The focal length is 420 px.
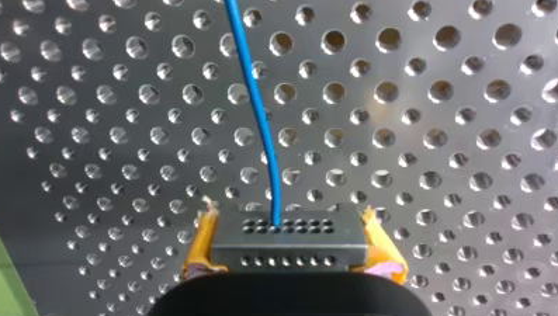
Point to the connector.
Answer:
(288, 256)

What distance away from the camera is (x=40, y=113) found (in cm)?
20.0

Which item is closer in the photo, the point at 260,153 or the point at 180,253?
the point at 260,153

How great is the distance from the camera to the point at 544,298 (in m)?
0.204

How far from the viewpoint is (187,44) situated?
172 millimetres

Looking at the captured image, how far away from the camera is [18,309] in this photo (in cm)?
28.6

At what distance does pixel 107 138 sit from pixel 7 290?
6.13 inches

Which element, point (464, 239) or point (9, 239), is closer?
point (464, 239)

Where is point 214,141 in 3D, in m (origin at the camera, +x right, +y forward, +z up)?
(-0.029, 0.192, 0.008)

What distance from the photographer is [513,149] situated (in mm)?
170

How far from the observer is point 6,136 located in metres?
0.211

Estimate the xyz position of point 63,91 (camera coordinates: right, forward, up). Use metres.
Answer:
(-0.097, 0.193, 0.030)

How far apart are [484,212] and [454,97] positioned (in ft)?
0.188

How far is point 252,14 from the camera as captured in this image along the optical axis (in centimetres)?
16.2

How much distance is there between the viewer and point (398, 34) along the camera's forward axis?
157mm

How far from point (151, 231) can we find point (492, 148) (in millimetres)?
172

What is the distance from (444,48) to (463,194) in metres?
0.065
